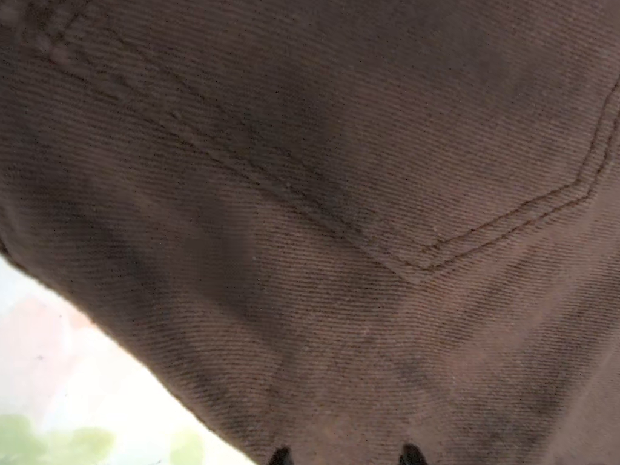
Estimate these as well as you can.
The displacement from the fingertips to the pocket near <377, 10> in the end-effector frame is eight millimetres right, eighty-six millimetres up and forty-three millimetres forward.
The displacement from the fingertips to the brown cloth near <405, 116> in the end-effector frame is sixteen millimetres right, sixty-three millimetres up and forty-two millimetres forward.
